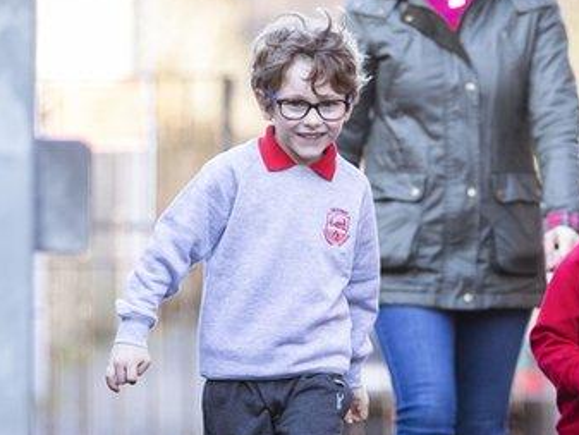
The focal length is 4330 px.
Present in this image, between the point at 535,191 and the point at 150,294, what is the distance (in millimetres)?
2938

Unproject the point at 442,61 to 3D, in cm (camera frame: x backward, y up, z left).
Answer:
(-1167, 42, -41)

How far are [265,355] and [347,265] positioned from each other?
41cm

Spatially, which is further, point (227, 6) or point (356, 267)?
point (227, 6)

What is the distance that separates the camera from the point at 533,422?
29019 mm

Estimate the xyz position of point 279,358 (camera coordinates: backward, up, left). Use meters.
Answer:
(-9.36, -0.30, 0.02)

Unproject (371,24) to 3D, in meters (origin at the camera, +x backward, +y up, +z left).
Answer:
(-11.79, 0.52, -0.22)

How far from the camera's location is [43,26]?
38.0 metres

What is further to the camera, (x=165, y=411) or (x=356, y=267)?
(x=165, y=411)

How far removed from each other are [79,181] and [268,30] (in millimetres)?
3136

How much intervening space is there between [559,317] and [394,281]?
1.45 m

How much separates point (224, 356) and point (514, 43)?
260 cm

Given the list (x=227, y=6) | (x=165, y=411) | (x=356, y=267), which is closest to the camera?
(x=356, y=267)

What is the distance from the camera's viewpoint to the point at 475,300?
11394mm

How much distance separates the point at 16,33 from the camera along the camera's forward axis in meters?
6.29

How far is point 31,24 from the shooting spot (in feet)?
20.7

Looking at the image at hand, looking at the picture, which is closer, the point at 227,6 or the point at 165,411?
the point at 165,411

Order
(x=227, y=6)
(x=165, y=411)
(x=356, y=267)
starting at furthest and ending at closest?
(x=227, y=6) → (x=165, y=411) → (x=356, y=267)

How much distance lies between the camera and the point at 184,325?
1411 inches

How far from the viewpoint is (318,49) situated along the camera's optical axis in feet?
31.3

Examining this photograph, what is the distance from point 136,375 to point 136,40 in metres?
40.5

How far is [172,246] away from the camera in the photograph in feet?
30.6

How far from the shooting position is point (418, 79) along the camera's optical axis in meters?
11.6
